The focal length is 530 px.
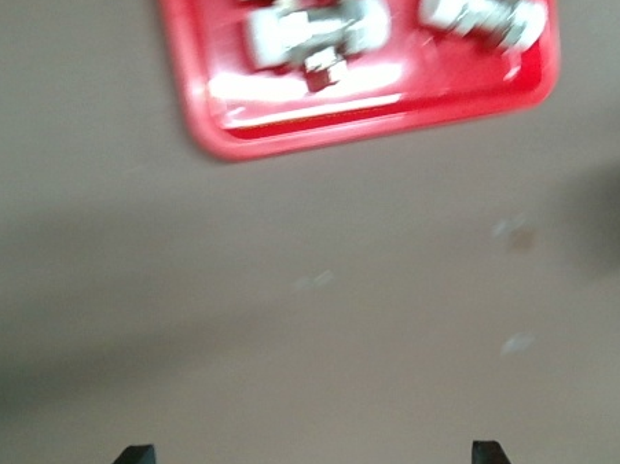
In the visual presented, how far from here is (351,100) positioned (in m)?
0.464

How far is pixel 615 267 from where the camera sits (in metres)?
0.584

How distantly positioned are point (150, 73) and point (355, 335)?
0.286m

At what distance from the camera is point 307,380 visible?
49.5cm

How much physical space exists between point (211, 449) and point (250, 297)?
0.474ft

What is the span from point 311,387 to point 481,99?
31.0 cm

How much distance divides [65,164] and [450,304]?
365 mm

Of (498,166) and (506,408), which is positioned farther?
(506,408)

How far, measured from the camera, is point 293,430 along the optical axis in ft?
1.637

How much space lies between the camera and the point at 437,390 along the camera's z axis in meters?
0.539

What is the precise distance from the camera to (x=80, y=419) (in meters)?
0.442

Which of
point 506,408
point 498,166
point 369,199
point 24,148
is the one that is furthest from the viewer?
point 506,408

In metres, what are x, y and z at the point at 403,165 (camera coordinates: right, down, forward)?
(0.087, -0.061, 0.490)

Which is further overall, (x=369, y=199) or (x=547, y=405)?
(x=547, y=405)

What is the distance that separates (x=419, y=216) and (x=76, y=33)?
0.318 meters

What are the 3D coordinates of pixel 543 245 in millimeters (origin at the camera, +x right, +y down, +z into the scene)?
(249, 14, 549)

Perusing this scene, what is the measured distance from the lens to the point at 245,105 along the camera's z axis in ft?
1.441

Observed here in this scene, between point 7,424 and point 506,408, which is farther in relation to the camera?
point 506,408

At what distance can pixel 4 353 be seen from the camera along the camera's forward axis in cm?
41.9

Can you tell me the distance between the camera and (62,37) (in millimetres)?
400

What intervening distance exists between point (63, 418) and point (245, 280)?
182 mm

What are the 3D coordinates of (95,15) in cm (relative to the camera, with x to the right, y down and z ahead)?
(-15.5, -15.7, 40.3)

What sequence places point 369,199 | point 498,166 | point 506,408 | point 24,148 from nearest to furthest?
point 24,148
point 369,199
point 498,166
point 506,408
